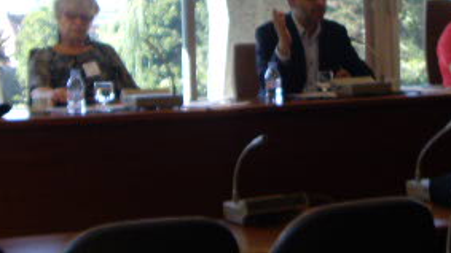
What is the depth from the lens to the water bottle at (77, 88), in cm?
443.3
